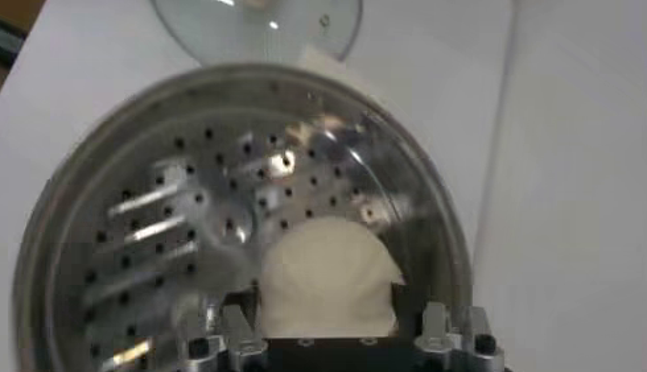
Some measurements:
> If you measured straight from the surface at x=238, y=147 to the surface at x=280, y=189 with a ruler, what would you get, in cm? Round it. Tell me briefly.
About 5 centimetres.
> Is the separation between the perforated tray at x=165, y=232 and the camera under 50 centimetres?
yes
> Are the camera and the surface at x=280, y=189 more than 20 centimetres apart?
yes
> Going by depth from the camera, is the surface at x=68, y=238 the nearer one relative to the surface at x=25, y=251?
no
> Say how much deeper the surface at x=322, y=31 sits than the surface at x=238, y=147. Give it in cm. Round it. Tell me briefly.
Roughly 23 centimetres farther from the camera.
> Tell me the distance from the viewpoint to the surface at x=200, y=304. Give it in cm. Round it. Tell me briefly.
Somewhere near 32 centimetres.
